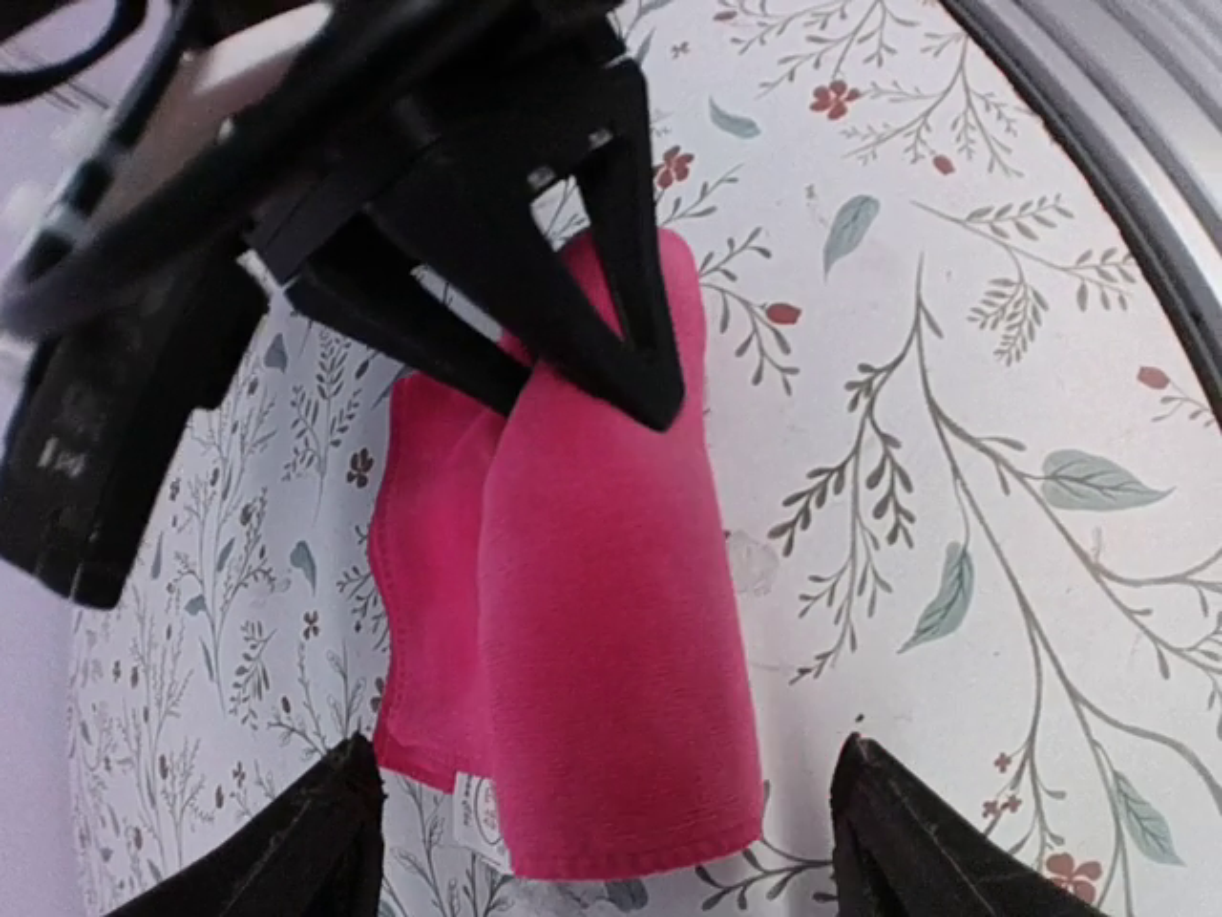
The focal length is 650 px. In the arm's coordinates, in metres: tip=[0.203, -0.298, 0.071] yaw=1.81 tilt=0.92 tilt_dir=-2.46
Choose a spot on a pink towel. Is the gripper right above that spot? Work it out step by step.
Pink towel: at (548, 543)
Where the gripper would land: (646, 768)
Offset right in the image ≈ -0.017 m
Offset up in the image ≈ 0.042 m
Image right, in the arm's axes = (cos(yaw), sin(yaw)) = (cos(1.81), sin(1.81)) = (-0.237, 0.972)
Image up, in the arm's axes = (-sin(yaw), cos(yaw)) = (-0.972, -0.237)
Move = offset right × image right + offset up × image up = -0.017 × (-0.237, 0.972) + 0.042 × (-0.972, -0.237) = (-0.037, -0.026) m
Goal = tip + move = (0.203, -0.298) + (-0.037, -0.026) = (0.166, -0.324) m
Distance to move = √((-0.037)² + (-0.026)²) = 0.045 m
Lined up (within 0.02 m)? 0.045 ≥ 0.02, so no
